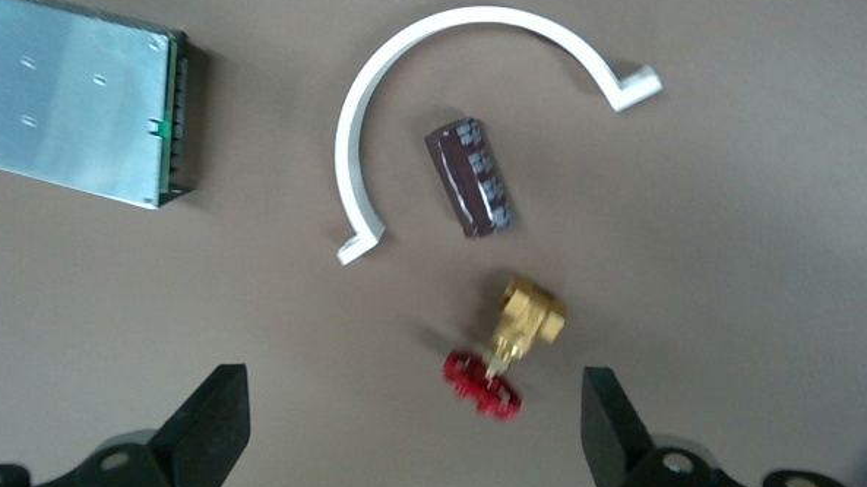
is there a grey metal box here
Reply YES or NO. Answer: YES
